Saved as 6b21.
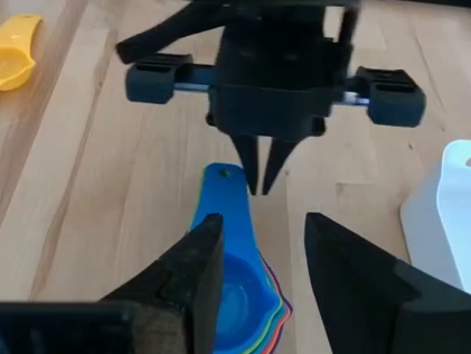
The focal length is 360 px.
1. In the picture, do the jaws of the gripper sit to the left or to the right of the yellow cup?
right
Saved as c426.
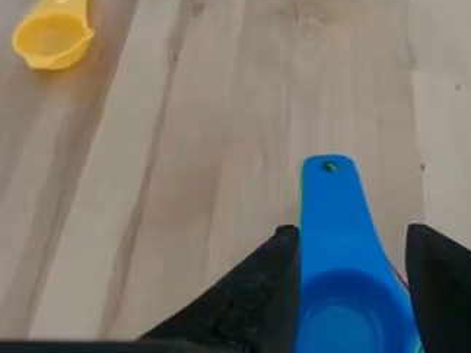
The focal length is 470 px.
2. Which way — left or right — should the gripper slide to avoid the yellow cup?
right
